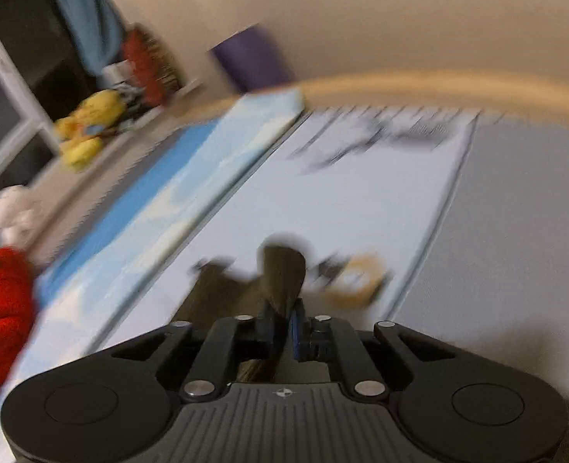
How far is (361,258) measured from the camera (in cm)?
25.0

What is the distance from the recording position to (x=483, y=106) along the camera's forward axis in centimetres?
30.0

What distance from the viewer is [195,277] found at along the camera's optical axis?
0.34m

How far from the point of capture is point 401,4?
1.799ft

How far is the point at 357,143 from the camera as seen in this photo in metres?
0.38

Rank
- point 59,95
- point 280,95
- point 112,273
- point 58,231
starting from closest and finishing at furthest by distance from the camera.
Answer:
point 112,273
point 280,95
point 58,231
point 59,95

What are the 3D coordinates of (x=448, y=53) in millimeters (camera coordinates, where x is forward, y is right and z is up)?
(578, 441, 485)

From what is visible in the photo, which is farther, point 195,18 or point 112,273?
point 195,18

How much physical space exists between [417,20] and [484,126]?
0.53 m

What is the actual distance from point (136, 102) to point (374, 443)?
4.438ft

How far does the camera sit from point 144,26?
83.9 centimetres

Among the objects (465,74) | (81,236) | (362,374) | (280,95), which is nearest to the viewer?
(362,374)

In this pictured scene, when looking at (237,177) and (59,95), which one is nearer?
(237,177)

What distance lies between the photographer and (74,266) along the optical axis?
0.59 metres

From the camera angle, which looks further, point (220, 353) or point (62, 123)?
point (62, 123)

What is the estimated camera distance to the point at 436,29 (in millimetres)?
545

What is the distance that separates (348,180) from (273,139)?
8.84 inches

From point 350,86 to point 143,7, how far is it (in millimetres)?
1033

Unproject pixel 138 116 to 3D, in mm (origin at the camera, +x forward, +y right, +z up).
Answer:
(1021, -605, 479)

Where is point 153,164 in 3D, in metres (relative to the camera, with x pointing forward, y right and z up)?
(0.839, -0.417, 0.215)

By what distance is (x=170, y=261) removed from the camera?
1.296 ft

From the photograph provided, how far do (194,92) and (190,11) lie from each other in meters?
0.39

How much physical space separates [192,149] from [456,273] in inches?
27.48
